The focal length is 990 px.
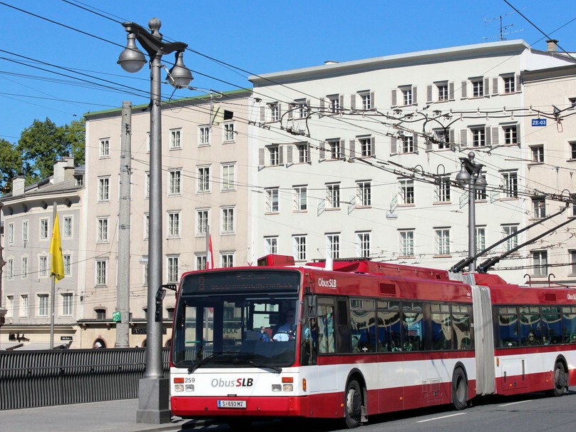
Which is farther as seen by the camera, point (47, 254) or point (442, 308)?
point (47, 254)

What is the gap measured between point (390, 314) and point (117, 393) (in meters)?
8.27

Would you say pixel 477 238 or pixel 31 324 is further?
pixel 31 324

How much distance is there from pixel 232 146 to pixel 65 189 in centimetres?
1528

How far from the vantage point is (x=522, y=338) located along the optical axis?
24.9 meters

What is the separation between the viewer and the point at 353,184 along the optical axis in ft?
206

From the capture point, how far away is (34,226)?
3002 inches

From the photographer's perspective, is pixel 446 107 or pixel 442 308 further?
pixel 446 107

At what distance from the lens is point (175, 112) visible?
69.2 m

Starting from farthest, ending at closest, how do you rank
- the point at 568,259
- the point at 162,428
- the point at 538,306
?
the point at 568,259, the point at 538,306, the point at 162,428

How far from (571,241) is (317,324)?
1665 inches

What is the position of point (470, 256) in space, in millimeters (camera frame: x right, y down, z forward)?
(5472, 1205, 29655)

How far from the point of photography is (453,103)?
58987 mm

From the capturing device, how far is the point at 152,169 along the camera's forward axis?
60.8 feet

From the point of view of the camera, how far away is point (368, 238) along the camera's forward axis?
204 feet

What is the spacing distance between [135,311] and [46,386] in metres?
49.4

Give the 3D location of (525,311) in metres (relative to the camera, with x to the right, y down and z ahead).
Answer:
(6.04, 2.43, 25.22)

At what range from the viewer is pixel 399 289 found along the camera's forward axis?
1961cm

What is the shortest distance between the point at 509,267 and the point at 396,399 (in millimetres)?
39961

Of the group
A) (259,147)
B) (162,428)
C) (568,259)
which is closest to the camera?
(162,428)

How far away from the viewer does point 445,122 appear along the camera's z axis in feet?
194

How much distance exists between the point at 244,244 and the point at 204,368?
5073 centimetres

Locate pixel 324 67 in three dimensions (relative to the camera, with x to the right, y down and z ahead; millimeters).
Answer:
(2299, -9490, 63462)
